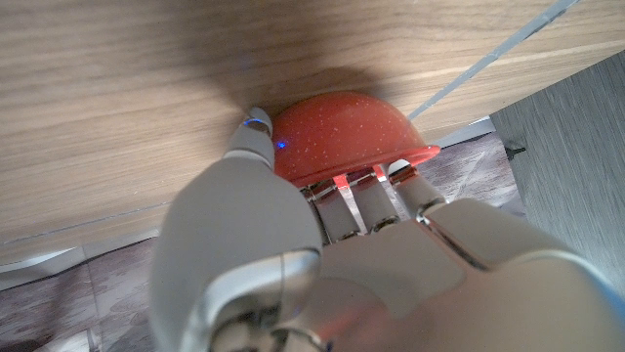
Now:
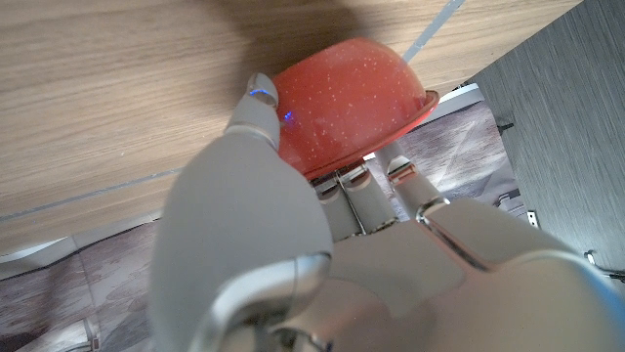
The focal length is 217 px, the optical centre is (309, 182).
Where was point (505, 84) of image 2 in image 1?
[518, 108]
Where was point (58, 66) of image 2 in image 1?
[83, 145]
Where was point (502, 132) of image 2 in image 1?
[513, 157]
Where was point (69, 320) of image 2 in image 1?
[74, 329]
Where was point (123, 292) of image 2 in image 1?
[126, 305]
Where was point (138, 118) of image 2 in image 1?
[153, 170]
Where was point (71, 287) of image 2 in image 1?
[78, 297]
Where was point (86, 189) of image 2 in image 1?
[99, 216]
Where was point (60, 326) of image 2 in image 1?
[64, 335]
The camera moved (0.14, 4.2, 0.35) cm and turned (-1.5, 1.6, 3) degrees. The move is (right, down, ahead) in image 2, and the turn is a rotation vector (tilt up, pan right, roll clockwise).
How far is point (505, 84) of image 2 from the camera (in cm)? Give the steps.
Same point in image 1: (518, 108)
Lens distortion: small, but non-square pixels can throw off triangulation
Estimated depth ~ 141.2 cm
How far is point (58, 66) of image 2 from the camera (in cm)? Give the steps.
Same point in image 1: (83, 145)
Lens distortion: small, but non-square pixels can throw off triangulation
Estimated depth ~ 11.8 cm
